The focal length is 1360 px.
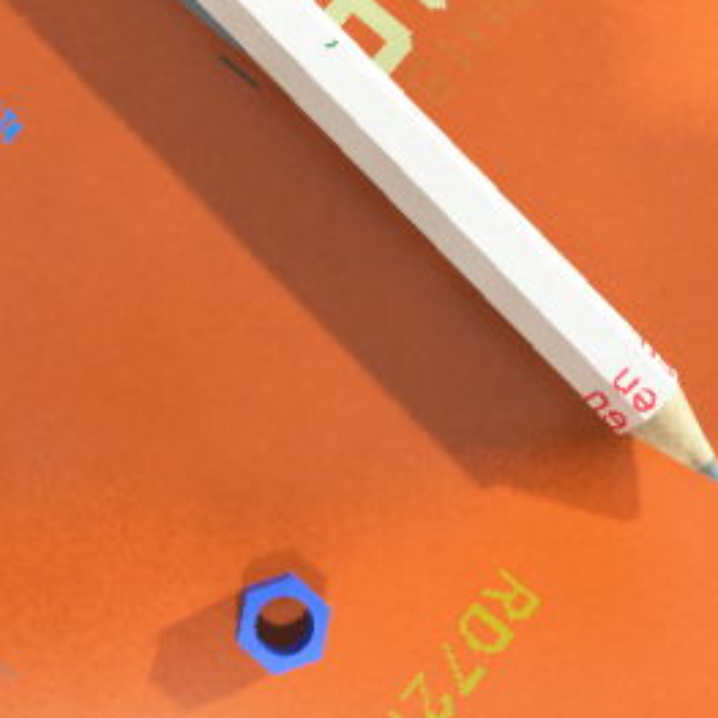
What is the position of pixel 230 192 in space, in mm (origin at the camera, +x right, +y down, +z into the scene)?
(-15, -20, 159)

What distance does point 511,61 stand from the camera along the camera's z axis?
0.539 feet

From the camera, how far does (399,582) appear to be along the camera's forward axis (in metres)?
0.161

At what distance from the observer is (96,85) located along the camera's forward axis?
6.18 inches

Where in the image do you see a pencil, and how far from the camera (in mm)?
[408,156], 153 mm

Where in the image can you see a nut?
(301,648)

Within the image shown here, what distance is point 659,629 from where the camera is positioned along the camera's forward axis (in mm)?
165

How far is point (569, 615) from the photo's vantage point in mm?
164

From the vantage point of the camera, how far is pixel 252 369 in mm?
159

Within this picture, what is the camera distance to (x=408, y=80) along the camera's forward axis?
16.2 cm

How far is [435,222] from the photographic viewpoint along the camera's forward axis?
6.10 inches
